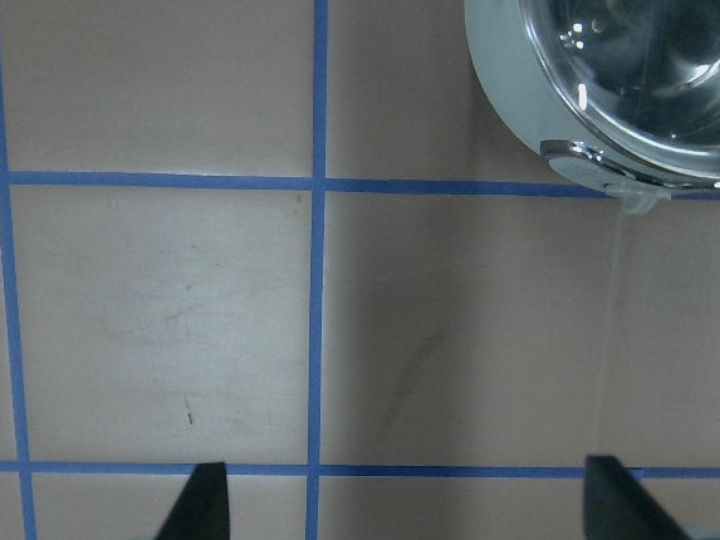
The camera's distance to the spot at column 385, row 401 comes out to 479 mm.
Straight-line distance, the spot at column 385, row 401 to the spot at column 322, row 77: 260 mm.
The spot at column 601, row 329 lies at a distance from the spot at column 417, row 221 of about 175 mm.
